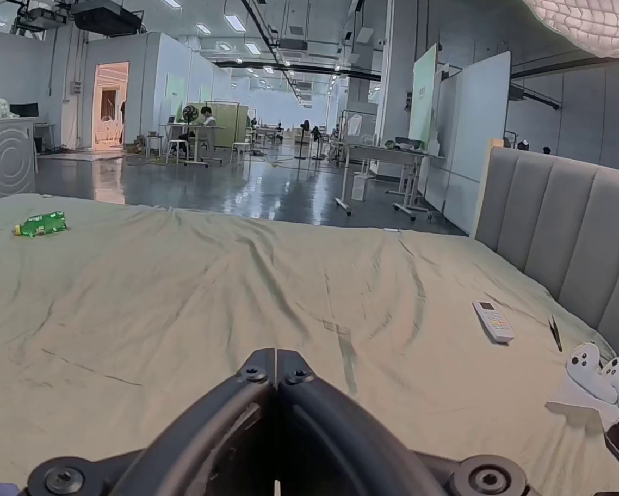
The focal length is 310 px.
The point at x=41, y=111 is at a depth of four hundred ninety-nine centimetres.
From the viewpoint of this photo, the point at x=220, y=287 is fifty-eight centimetres away.
Checking the point at x=142, y=30 against the point at x=22, y=360, the farther from the camera turns out to be the point at x=142, y=30.
Measured point to point, the point at x=268, y=179 and the point at x=41, y=111 are six hundred seventeen centimetres apart.
From the camera, the point at x=457, y=54 is more distant than the point at x=268, y=179 by one hundred thirty-five centimetres.
The depth of the point at x=442, y=312 is fifty-eight centimetres.
